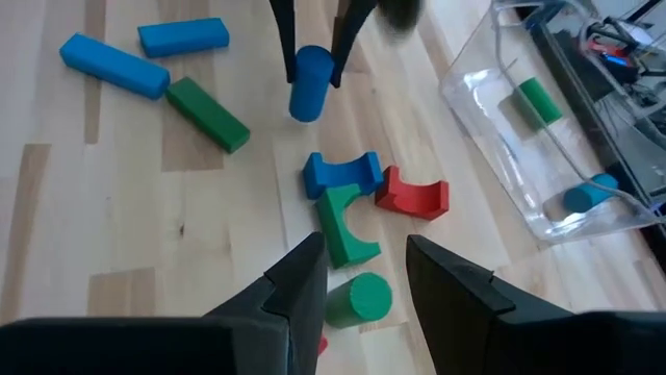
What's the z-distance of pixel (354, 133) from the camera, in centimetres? 33.8 centimetres.
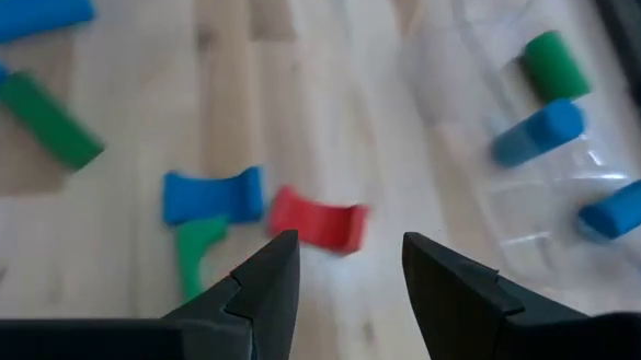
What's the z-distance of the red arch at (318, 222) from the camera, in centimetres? 24.4 centimetres.
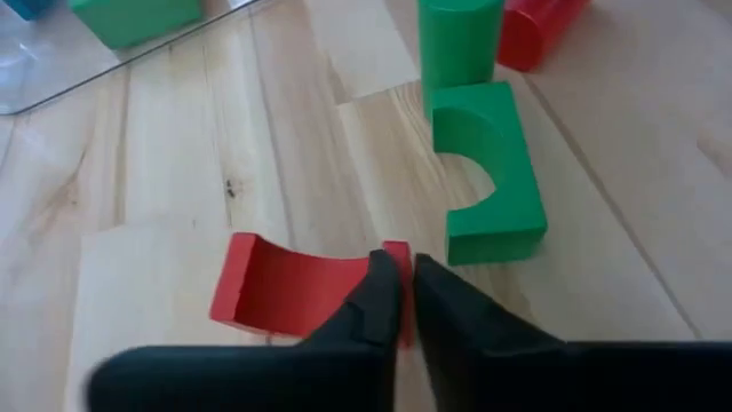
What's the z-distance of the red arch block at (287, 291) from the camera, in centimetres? 10.5 centimetres.
